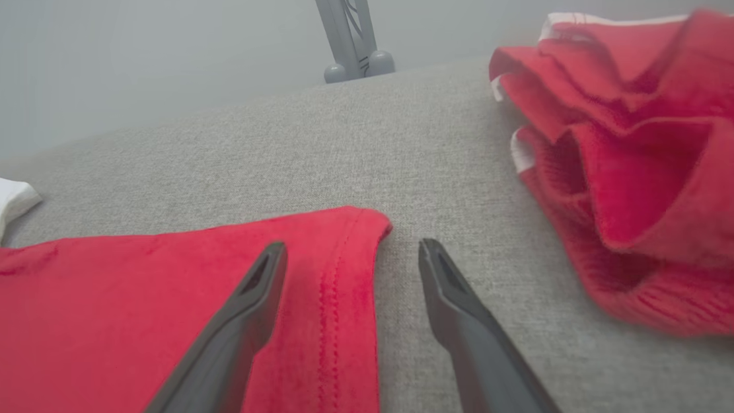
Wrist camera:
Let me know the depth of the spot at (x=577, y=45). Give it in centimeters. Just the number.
13.1
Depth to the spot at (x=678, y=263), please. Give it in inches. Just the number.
2.8
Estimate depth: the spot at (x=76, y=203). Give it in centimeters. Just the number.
21.2
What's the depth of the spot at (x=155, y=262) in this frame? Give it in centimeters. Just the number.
14.7
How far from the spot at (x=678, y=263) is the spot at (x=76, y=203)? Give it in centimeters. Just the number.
30.4
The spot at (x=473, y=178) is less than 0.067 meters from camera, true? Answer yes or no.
No
